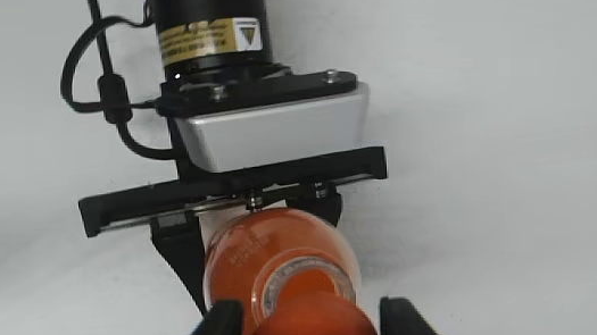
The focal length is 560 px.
width (the label at (x=198, y=39)): 1.5 centimetres.
longest extent of the label at (x=198, y=39): 5.0 centimetres.
